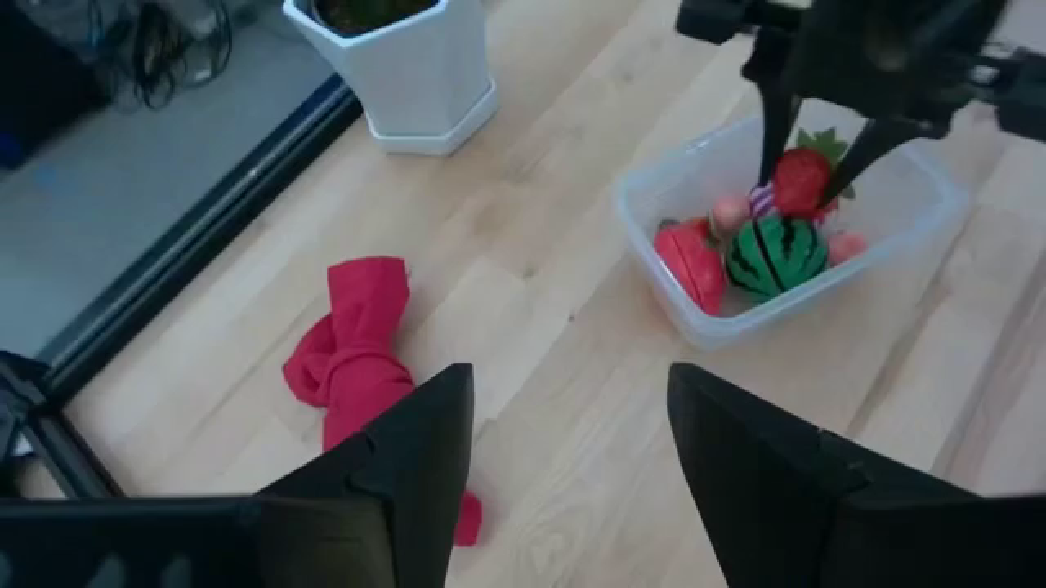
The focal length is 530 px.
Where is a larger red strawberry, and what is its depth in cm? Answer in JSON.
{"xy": [801, 177], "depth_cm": 30.1}
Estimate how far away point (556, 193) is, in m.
0.442
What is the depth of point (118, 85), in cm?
204.2
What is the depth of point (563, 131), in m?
0.469
